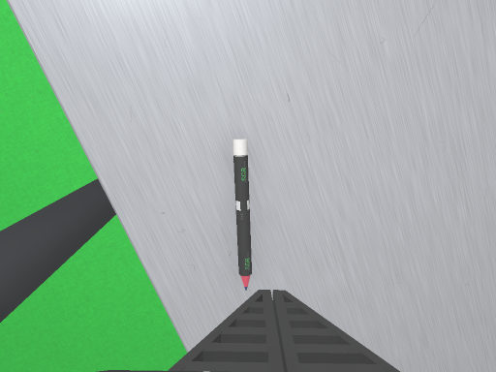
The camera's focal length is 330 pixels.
[request] Would a 20cm advance of the TCP along its approach vector fall short of the spot at pixel (469, 51)?
[reply] No.
[request] Distance of the pen from the gripper fingertips?
[reply] 9.3cm.
[request] Up or down, and how much, to bring the fingers in line with the spot at pixel (469, 51) in the wrist camera picture?
[reply] 10.2cm up.
[request] What distance along the pointing axis separates the jaws from the spot at pixel (344, 223)?
[reply] 10.5cm.
[request] After a 4.4cm push forward along its pointing axis, is the end effector still shy of the spot at pixel (332, 225)?
[reply] Yes.
[request] For alignment with the spot at pixel (344, 223), would you move the gripper left or right?
[reply] Right.
[request] State whether the spot at pixel (332, 225) appears left or right of the gripper.
[reply] Right.
